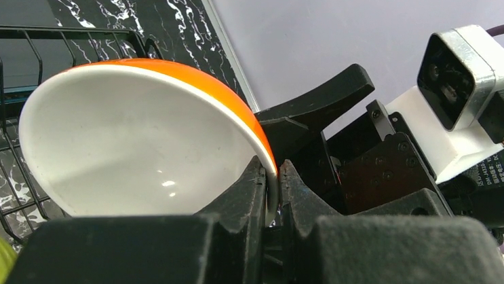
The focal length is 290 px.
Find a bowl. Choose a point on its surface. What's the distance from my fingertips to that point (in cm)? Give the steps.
Where the fingertips would meet: pixel (272, 165), depth: about 14.9 cm
Bowl: pixel (142, 136), depth: about 15.6 cm
Ahead = object depth - fingertip depth = 15.6 - 14.9 = 0.7 cm
Right of the fingertips: about -7.0 cm
Down from the fingertips: about -1.4 cm
Distance = sqrt(ahead^2 + right^2 + down^2) = sqrt(0.7^2 + (-7.0)^2 + (-1.4)^2) = 7.2 cm
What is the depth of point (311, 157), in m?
0.21
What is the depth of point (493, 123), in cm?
14.2
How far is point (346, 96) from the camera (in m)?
0.18
